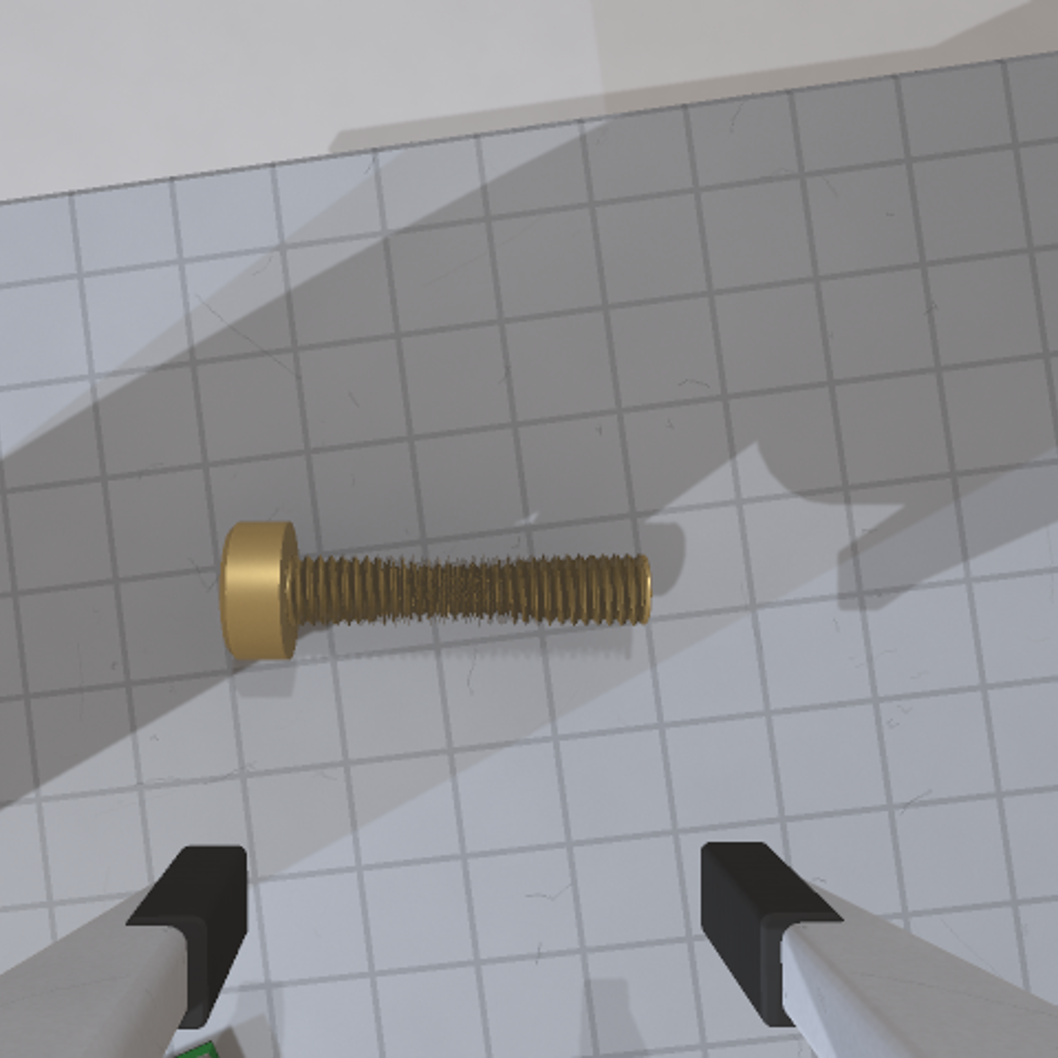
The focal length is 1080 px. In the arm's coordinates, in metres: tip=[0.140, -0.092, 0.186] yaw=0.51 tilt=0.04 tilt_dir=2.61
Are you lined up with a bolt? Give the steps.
Bolt: at (353, 589)
Where the gripper would land: (465, 760)
Gap right in the picture ≈ -0.023 m
Gap up in the picture ≈ 0.040 m
Picture right, in the arm's axes = (cos(yaw), sin(yaw)) = (cos(0.51), sin(0.51)) = (0.873, 0.488)
Picture up, in the arm's axes = (-sin(yaw), cos(yaw)) = (-0.488, 0.873)
Move = gap right * picture right + gap up * picture up = -0.023 * (0.873, 0.488) + 0.040 * (-0.488, 0.873) = (-0.040, 0.024) m
Target = tip + move = (0.140, -0.092) + (-0.040, 0.024) = (0.100, -0.068) m
Length of the move = sqrt((-0.040)^2 + 0.024^2) = 0.047 m
Lined up (within 0.02 m)? 0.047 >= 0.02, so no
